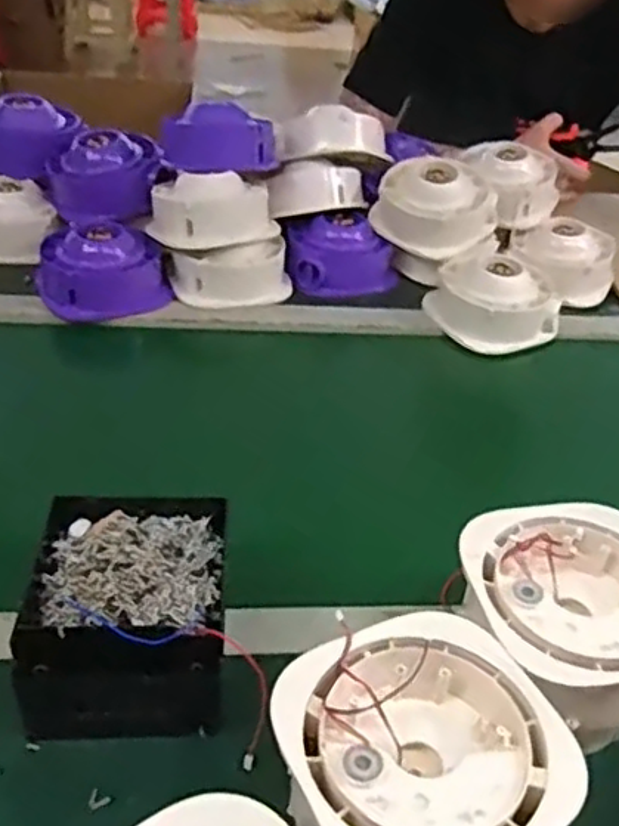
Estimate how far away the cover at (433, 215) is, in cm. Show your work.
Opposite edges: (368, 212), (497, 212)
Real size ≈ 15.4 cm
Size in pixels = 497 - 368 = 129 px
Focal length ≈ 830 px
Depth = focal length · real size / size in pixels = 830 · 15.4 / 129 = 99.1 cm
